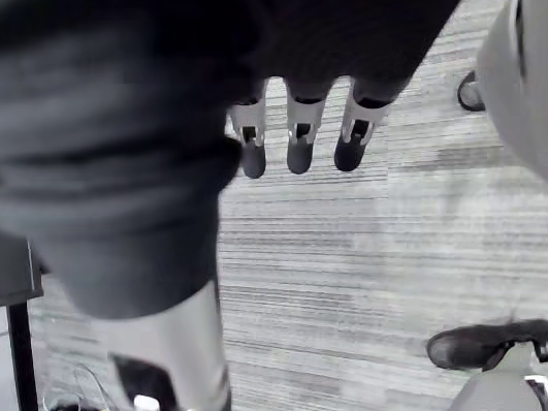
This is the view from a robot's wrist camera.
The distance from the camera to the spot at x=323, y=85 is 9.9 centimeters.
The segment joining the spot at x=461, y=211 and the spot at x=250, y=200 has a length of 39.6 centimeters.
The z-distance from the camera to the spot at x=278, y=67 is 8.1 centimeters.
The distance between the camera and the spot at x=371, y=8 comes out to 6.5 centimeters.
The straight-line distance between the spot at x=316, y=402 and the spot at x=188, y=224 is 72.5 centimeters.
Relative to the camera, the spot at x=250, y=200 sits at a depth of 66.4 centimeters.
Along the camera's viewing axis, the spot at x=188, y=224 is 6.0 centimeters out.
